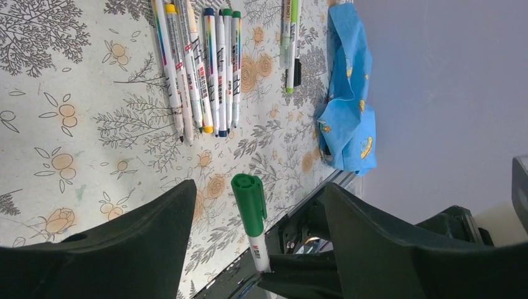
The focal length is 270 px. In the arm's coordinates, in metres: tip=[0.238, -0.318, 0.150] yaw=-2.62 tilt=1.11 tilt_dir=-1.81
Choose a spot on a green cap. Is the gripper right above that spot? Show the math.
Green cap: at (246, 184)
Where the gripper would land: (131, 157)
Gap right in the picture ≈ -0.018 m (as if seen from straight overhead; perspective puts the point's pixel right of the landing spot)
Gap up in the picture ≈ 0.007 m (as if seen from straight overhead; perspective puts the point's pixel below the landing spot)
Picture right, in the arm's axes = (cos(yaw), sin(yaw)) = (cos(-2.62), sin(-2.62)) = (-0.867, -0.498)
Picture up, in the arm's axes = (-sin(yaw), cos(yaw)) = (0.498, -0.867)
Move = gap right × picture right + gap up × picture up = -0.018 × (-0.867, -0.498) + 0.007 × (0.498, -0.867) = (0.019, 0.003) m
Goal = tip + move = (0.238, -0.318) + (0.019, 0.003) = (0.257, -0.315) m
Distance to move = √(0.019² + 0.003²) = 0.019 m
Lined up (within 0.02 m)? 0.019 < 0.02, so yes
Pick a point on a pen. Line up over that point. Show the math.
Pen: at (165, 55)
Where the gripper would land: (131, 157)
Gap right in the picture ≈ 0.032 m
Gap up in the picture ≈ 0.088 m
Picture right, in the arm's axes = (cos(yaw), sin(yaw)) = (cos(-2.62), sin(-2.62)) = (-0.867, -0.498)
Picture up, in the arm's axes = (-sin(yaw), cos(yaw)) = (0.498, -0.867)
Move = gap right × picture right + gap up × picture up = 0.032 × (-0.867, -0.498) + 0.088 × (0.498, -0.867) = (0.016, -0.092) m
Goal = tip + move = (0.238, -0.318) + (0.016, -0.092) = (0.254, -0.410) m
Distance to move = √(0.016² + (-0.092)²) = 0.093 m
Lined up before the move (within 0.02 m)? 0.093 ≥ 0.02, so no
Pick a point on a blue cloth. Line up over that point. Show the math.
Blue cloth: at (347, 119)
Where the gripper would land: (131, 157)
Gap right in the picture ≈ 0.386 m
Gap up in the picture ≈ 0.021 m
Picture right, in the arm's axes = (cos(yaw), sin(yaw)) = (cos(-2.62), sin(-2.62)) = (-0.867, -0.498)
Picture up, in the arm's axes = (-sin(yaw), cos(yaw)) = (0.498, -0.867)
Move = gap right × picture right + gap up × picture up = 0.386 × (-0.867, -0.498) + 0.021 × (0.498, -0.867) = (-0.324, -0.210) m
Goal = tip + move = (0.238, -0.318) + (-0.324, -0.210) = (-0.086, -0.528) m
Distance to move = √((-0.324)² + (-0.210)²) = 0.386 m
Lined up before the move (within 0.02 m)? 0.386 ≥ 0.02, so no
